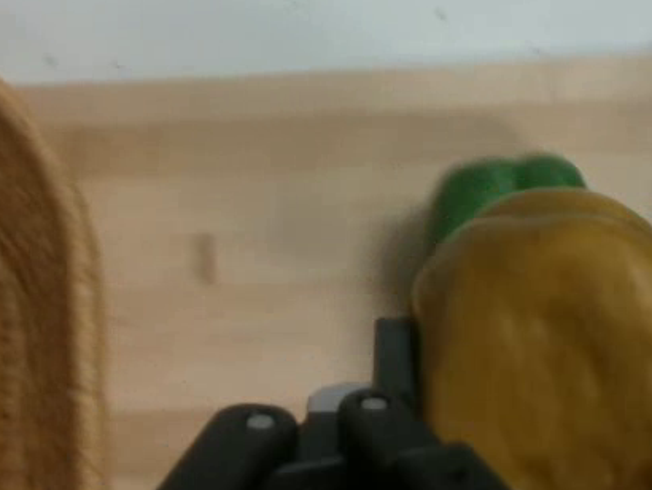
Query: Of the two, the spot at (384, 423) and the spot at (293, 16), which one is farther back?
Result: spot at (293, 16)
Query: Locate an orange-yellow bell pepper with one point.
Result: (557, 352)
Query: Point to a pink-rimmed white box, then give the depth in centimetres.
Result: Not found
